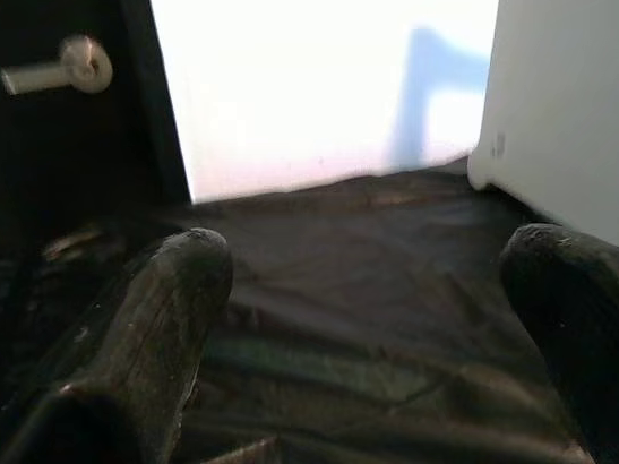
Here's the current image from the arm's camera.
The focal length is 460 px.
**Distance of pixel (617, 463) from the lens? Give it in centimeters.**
about 6.6 centimeters

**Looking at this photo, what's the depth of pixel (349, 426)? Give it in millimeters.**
about 268 millimeters

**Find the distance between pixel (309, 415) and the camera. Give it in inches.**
about 10.9 inches

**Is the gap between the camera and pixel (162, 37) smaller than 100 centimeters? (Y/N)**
Y

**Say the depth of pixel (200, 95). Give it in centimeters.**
about 57.3 centimeters

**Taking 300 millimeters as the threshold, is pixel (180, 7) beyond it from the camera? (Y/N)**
Y

